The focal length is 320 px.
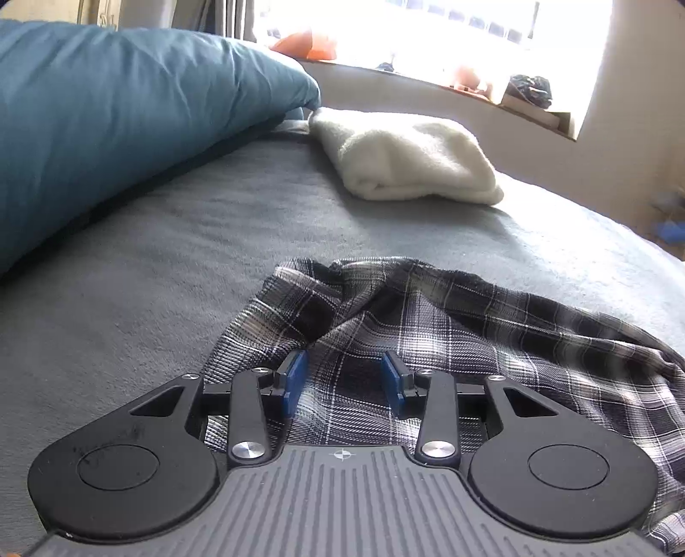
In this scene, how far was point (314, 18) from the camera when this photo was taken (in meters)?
1.321

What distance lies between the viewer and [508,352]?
184mm

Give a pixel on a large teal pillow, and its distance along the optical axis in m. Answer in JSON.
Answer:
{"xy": [107, 129], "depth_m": 0.171}

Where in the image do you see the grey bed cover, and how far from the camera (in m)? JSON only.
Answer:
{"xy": [150, 279], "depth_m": 0.185}

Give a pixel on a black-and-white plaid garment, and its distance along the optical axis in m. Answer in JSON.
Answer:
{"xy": [471, 334], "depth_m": 0.190}

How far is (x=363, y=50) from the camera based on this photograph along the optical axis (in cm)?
141.8

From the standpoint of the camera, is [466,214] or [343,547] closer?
[343,547]

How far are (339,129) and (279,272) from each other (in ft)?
0.903

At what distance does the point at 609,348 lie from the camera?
189 mm

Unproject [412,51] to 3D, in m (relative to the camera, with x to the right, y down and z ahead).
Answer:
(0.380, -1.248, 1.382)

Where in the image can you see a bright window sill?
[428, 83]

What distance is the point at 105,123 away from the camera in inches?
6.59

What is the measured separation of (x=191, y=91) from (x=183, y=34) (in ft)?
0.402

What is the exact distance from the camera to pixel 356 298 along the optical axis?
180mm

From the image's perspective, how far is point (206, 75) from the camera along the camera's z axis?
10.18 inches

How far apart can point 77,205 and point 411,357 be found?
0.258 m

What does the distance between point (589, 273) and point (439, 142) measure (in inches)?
9.82

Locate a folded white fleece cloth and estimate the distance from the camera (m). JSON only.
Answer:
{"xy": [407, 159], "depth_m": 0.329}

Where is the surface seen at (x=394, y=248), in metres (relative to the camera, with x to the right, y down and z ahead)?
(0.043, -0.027, 0.265)

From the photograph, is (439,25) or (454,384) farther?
(439,25)

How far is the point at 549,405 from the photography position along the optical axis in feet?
0.237

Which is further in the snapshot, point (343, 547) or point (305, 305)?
point (305, 305)
